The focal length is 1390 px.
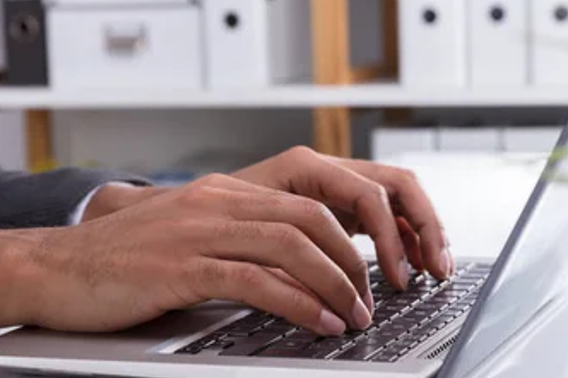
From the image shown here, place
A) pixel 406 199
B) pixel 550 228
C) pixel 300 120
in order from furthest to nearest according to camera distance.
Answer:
pixel 300 120, pixel 406 199, pixel 550 228

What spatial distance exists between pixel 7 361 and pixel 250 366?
138mm

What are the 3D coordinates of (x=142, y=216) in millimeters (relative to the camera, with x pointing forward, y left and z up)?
(800, 80, -16)

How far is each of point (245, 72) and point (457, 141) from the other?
15.7 inches

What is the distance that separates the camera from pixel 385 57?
2.68 metres

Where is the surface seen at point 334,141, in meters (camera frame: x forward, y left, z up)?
(2.42, -0.09, 0.08)

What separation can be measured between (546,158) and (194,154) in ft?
8.20

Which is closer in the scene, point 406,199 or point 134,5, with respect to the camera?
point 406,199

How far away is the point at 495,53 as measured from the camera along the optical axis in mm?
2243

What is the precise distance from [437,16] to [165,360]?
5.30 ft

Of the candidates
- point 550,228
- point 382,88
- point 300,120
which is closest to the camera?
point 550,228

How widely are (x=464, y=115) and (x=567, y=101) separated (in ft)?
1.33

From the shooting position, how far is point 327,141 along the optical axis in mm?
2430

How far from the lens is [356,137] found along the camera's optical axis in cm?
274

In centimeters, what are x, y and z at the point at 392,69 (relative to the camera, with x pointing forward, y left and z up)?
(264, -21, 23)

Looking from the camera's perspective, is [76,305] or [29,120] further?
[29,120]

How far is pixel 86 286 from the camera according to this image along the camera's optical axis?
30.8 inches

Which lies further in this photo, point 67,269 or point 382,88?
point 382,88

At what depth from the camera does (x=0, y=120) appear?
320 cm

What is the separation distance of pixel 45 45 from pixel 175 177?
390mm

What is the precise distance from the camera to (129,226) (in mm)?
796

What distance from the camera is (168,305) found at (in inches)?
30.5

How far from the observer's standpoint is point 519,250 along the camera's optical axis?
24.2 inches
